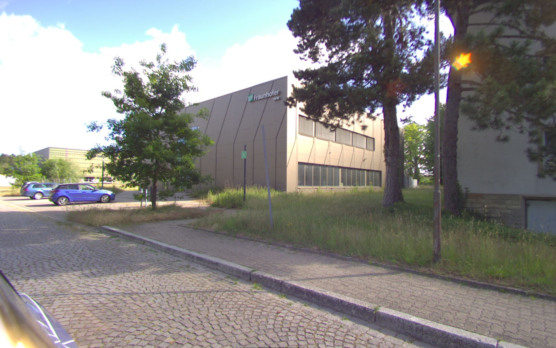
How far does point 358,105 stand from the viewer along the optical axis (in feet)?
30.4

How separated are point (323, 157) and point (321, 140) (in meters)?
1.64

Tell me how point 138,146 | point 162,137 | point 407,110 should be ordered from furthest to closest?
point 162,137 → point 138,146 → point 407,110

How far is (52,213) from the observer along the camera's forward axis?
15686mm

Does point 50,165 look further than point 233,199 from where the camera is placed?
Yes

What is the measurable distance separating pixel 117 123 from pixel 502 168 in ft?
59.0

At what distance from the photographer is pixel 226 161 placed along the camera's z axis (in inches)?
1126

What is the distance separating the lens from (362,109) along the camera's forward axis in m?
9.27

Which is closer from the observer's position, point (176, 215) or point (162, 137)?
point (176, 215)

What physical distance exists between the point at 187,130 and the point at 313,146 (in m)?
15.9

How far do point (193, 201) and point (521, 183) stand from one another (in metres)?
20.0

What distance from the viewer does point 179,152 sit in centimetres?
1408

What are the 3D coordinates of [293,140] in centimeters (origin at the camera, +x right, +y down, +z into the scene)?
(165, -263, 2422)

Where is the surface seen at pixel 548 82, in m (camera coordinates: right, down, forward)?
(5.80, -1.86, 6.11)

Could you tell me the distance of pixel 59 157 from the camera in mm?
78913

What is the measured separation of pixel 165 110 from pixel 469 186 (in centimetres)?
1601

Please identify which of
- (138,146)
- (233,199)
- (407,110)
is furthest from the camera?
(233,199)

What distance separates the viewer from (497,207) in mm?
14438

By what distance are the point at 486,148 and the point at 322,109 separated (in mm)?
9516

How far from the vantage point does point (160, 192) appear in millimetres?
13671

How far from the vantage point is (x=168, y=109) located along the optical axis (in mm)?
12850

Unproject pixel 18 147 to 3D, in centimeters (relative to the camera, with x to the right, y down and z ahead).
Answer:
(-3012, -292, 3414)

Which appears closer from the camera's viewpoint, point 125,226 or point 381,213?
point 125,226
